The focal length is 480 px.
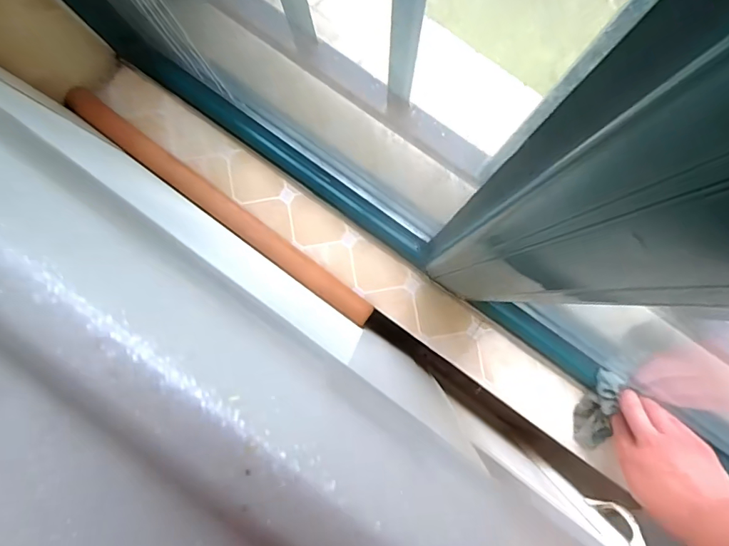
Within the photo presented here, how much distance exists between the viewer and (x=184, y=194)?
0.619 meters

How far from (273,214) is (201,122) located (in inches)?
6.29

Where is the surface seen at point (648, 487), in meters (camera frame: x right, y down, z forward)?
(0.279, 0.211, 0.473)

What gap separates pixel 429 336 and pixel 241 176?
0.323 meters

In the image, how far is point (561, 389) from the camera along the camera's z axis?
613 millimetres

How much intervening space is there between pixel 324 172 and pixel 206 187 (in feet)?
0.509

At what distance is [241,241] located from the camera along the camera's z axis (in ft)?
2.021

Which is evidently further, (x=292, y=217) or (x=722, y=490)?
(x=292, y=217)

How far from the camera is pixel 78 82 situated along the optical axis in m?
0.617

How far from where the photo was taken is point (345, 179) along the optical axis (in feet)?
2.016

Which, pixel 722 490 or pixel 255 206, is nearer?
pixel 722 490

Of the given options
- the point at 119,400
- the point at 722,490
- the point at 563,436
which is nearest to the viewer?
the point at 119,400

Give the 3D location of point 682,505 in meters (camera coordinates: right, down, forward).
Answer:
(0.291, 0.212, 0.441)

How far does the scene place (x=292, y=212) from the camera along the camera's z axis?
0.634 meters

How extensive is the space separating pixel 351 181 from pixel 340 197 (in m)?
0.024

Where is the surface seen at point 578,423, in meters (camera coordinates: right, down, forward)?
(0.269, 0.189, 0.604)

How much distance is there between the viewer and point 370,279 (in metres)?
0.628

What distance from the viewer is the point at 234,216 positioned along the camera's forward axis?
62.0 centimetres

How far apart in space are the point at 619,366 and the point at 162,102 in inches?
26.52

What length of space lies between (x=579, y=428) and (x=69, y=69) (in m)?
0.785

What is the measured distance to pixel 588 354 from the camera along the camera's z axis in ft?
1.935

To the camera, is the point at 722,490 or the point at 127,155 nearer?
the point at 722,490

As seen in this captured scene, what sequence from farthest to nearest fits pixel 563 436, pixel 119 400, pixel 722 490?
pixel 563 436, pixel 722 490, pixel 119 400
